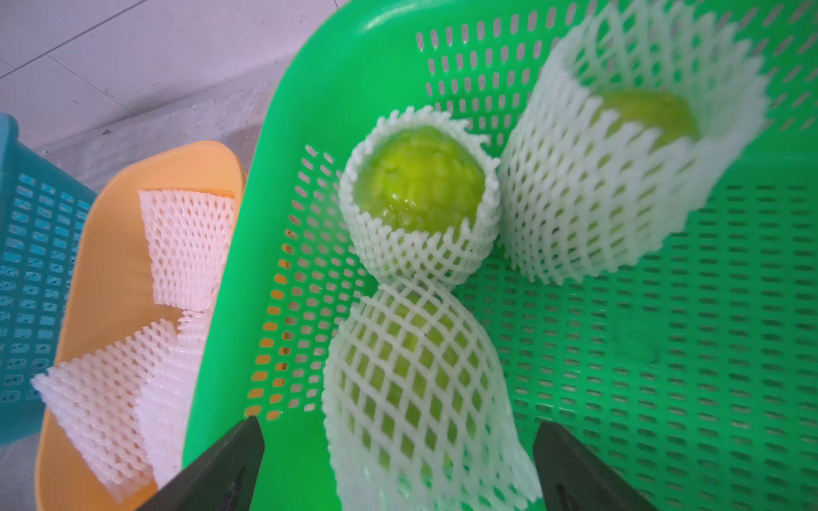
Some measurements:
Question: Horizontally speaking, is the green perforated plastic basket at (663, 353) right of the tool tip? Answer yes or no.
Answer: yes

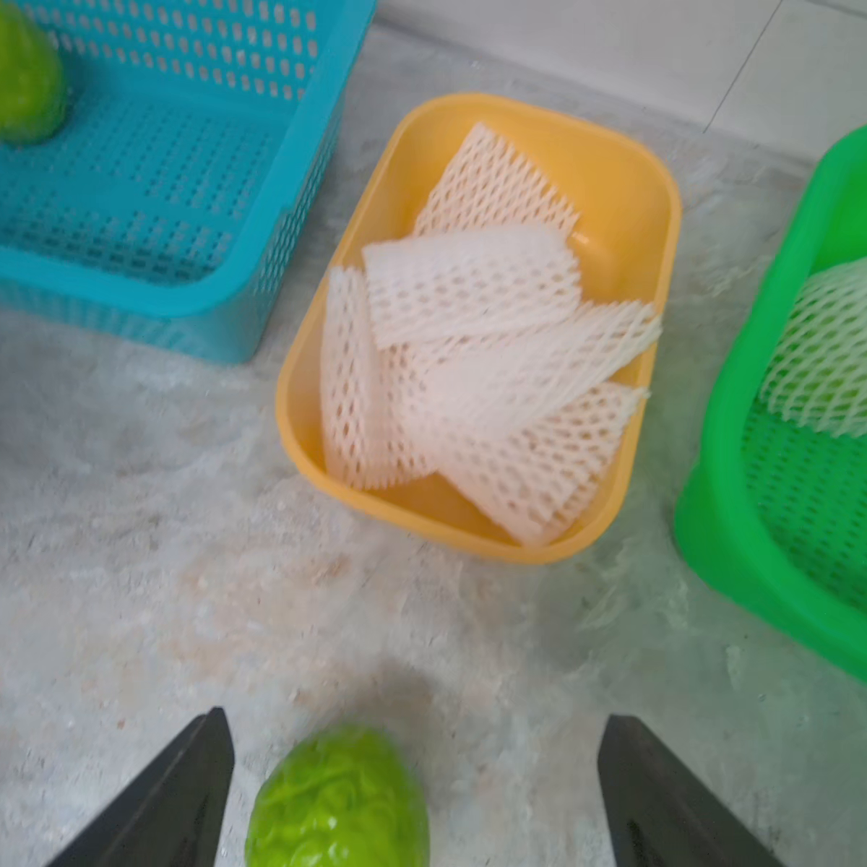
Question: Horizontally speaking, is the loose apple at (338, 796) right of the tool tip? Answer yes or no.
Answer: no

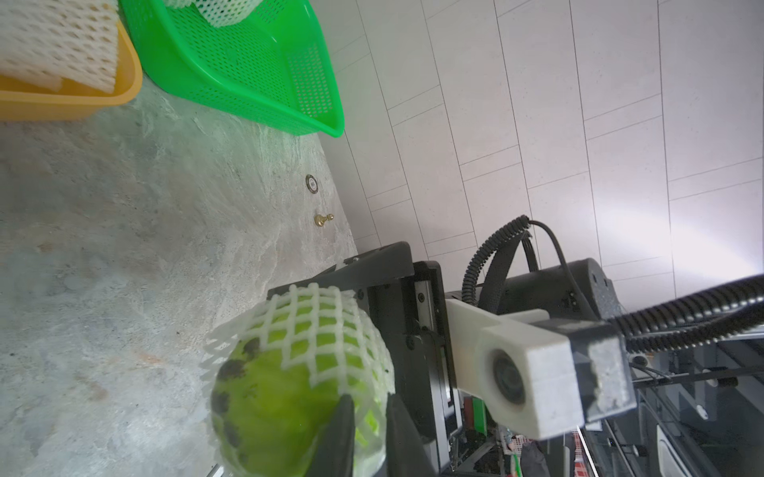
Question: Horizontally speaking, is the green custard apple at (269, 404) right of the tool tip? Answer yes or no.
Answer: no

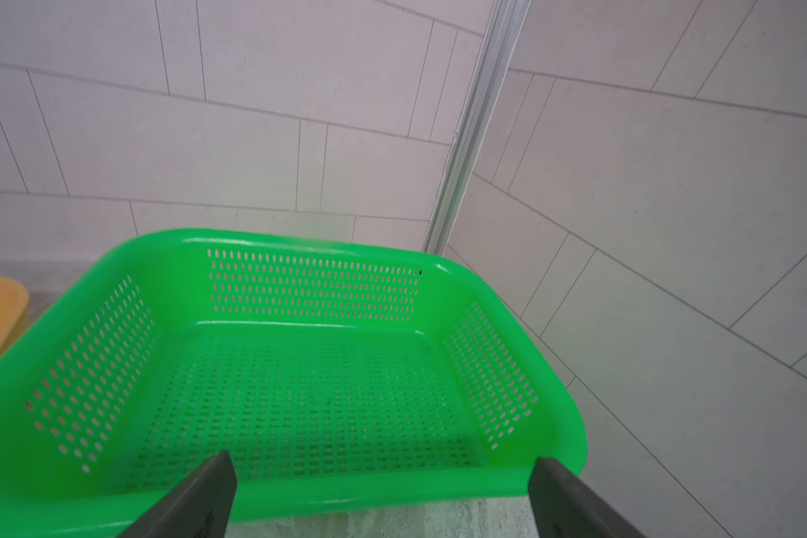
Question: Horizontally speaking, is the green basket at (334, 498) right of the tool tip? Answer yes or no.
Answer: no

